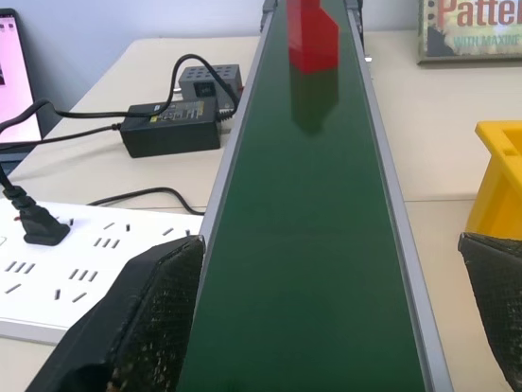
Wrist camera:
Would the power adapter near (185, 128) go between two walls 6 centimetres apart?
yes
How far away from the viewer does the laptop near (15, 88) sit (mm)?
632 millimetres
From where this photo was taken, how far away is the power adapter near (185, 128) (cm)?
35 centimetres
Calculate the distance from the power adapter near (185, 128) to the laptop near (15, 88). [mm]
490 millimetres
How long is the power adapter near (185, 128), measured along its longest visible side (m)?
0.09 metres
